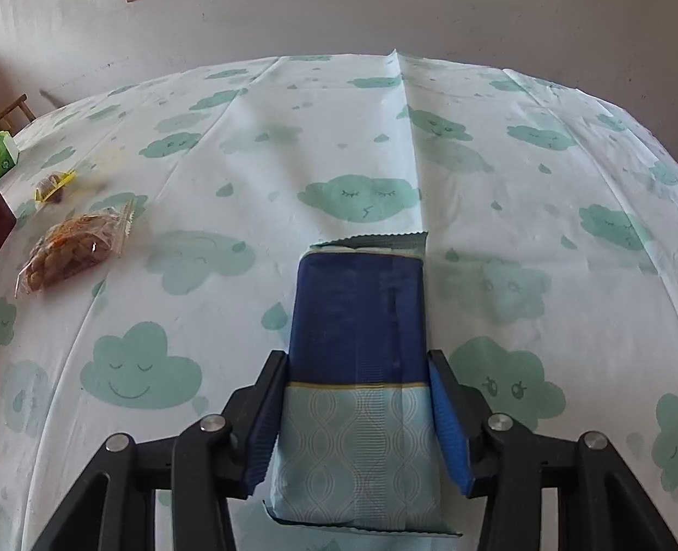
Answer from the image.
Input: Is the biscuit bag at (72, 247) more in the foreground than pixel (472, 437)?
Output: Nope
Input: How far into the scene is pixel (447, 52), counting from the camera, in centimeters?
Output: About 87.9 cm
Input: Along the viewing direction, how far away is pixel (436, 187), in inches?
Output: About 7.8 in
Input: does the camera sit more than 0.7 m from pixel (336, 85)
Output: Nope
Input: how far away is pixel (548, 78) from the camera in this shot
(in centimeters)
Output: About 85.8 cm
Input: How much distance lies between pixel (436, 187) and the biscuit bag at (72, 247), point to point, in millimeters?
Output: About 231 mm
